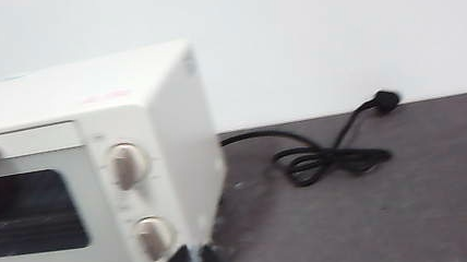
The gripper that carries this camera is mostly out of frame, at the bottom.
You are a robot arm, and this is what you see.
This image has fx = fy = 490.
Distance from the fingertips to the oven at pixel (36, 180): 345 mm.
